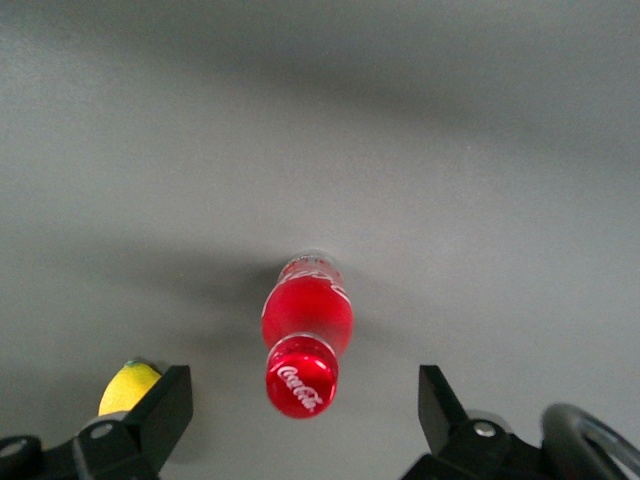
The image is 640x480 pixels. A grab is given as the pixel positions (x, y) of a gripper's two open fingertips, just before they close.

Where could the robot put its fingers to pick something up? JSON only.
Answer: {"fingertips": [[247, 349], [358, 355]]}

